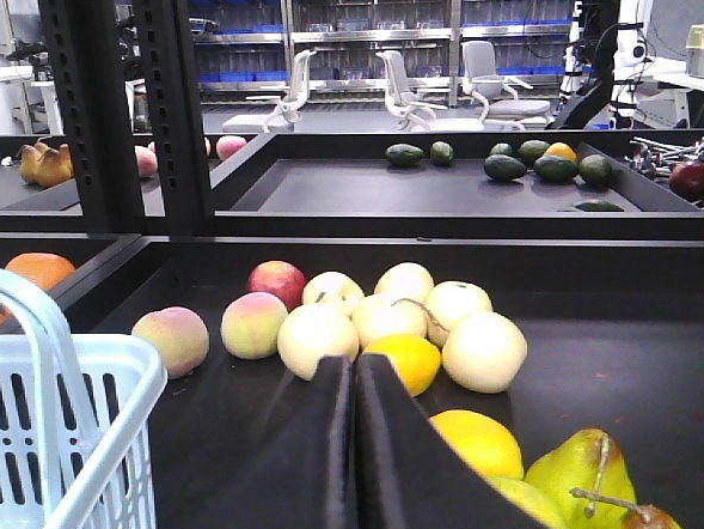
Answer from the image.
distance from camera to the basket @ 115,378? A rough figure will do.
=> 0.42 m
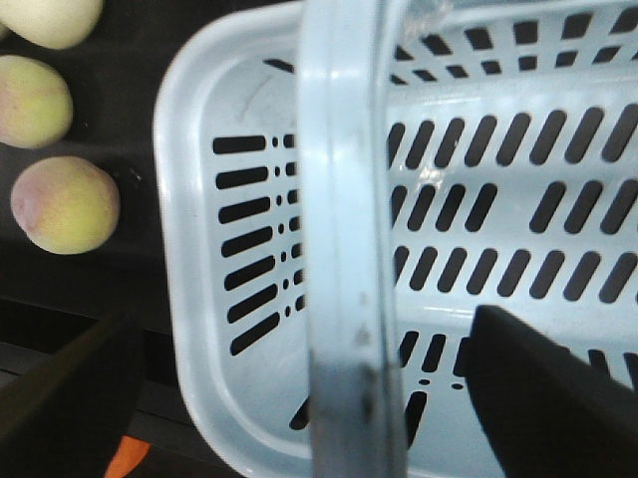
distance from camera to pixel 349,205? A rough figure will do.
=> 0.08 m
